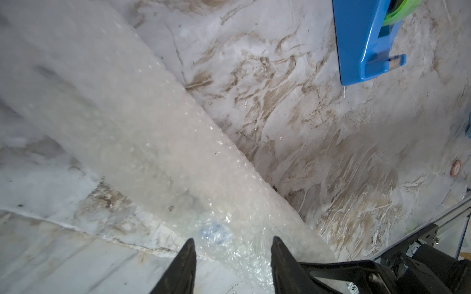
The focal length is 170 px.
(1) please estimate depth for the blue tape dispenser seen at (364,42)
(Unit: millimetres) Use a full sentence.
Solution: From the viewpoint of this photo, the blue tape dispenser seen at (364,42) is 177 mm away.
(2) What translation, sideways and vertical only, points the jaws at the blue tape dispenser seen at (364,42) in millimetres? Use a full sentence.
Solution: Aiming the tool tip at the blue tape dispenser seen at (364,42) without moving forward requires 142 mm to the right and 107 mm up.
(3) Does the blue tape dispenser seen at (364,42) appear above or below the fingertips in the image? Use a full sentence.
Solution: The blue tape dispenser seen at (364,42) appears above the fingertips in the image.
